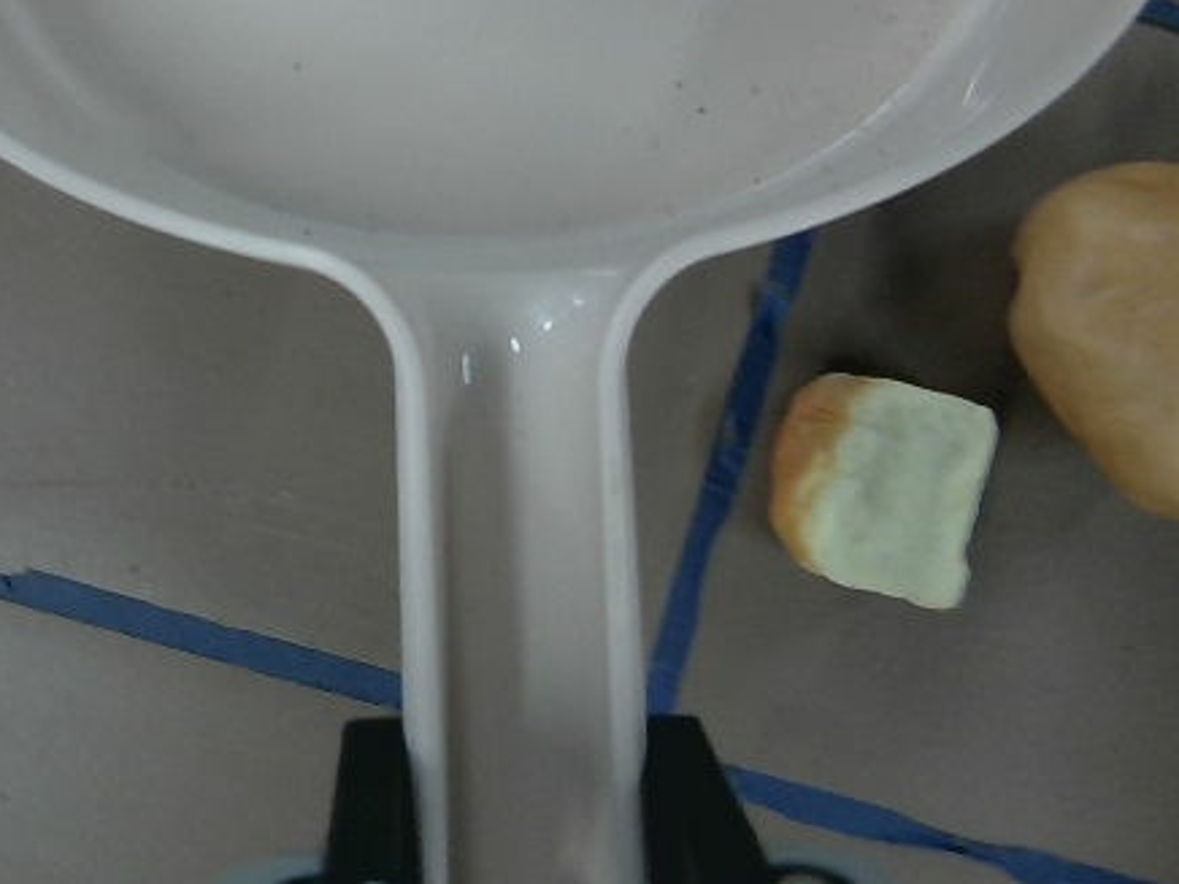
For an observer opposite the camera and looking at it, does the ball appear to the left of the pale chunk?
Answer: Yes.
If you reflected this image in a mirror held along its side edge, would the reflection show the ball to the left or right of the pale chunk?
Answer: Left.
